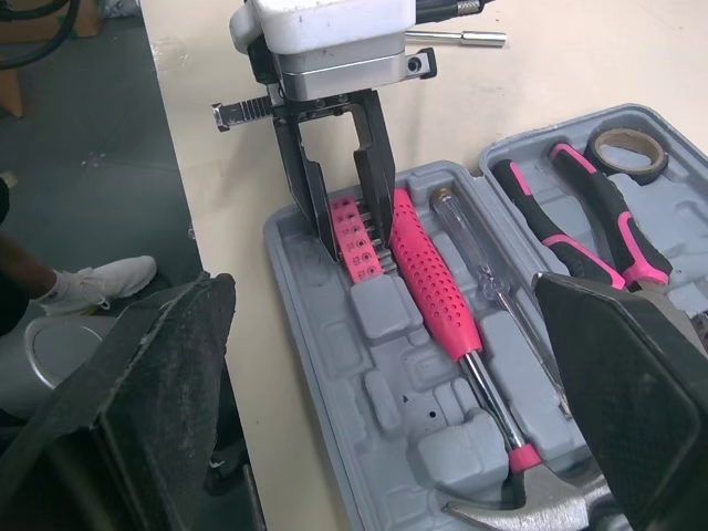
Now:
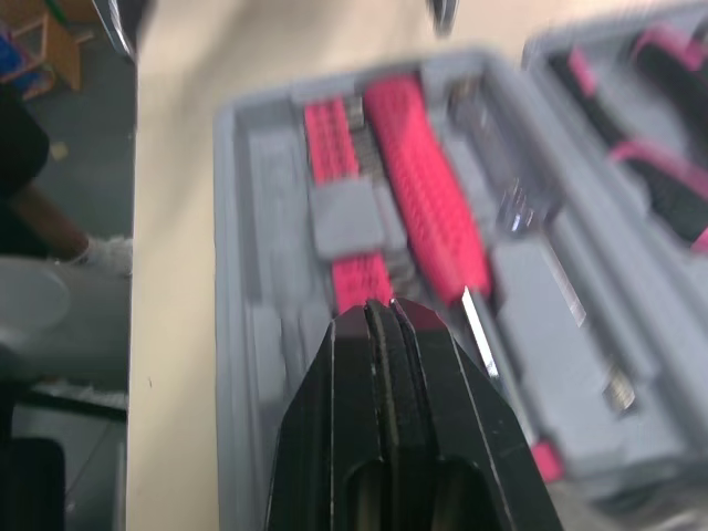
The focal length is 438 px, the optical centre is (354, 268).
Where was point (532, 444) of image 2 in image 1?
[521, 445]
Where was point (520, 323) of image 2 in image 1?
[504, 369]
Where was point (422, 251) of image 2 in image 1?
[433, 324]
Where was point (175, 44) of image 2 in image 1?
[200, 155]
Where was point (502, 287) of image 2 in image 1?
[490, 346]
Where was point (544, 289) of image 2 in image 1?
[516, 344]
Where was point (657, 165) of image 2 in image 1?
[574, 249]
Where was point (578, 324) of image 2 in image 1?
[540, 364]
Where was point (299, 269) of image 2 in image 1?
[351, 344]
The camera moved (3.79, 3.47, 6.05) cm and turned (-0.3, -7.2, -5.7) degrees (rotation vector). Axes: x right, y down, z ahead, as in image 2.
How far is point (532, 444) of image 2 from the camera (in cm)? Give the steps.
In image 1: (521, 445)
Lens distortion: small
Without the rotation = (521, 445) rotated by (0.3, 7.2, 5.7) degrees = (567, 472)
Disparity in x = 567 - 532 = 35 px
Pixels from centre = 567 - 354 = 213 px
Depth = (focal length * move right - pixels from centre * move ahead) / disparity = (438 * 3.79 - 213 * 6.05) / 35 = (1660.02 - 1288.65) / 35 = 371.37 / 35 = 10.6 cm
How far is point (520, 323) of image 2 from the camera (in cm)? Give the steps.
In image 1: (504, 369)
Lens distortion: small
Without the rotation = (504, 369) rotated by (0.3, 7.2, 5.7) degrees = (557, 390)
Disparity in y = 390 - 323 = 67 px
Pixels from centre = 390 - 268 = 122 px
Depth = (focal length * move down - pixels from centre * move ahead) / disparity = (438 * 3.47 - 122 * 6.05) / 67 = (1519.86 - 738.1) / 67 = 781.76 / 67 = 11.7 cm
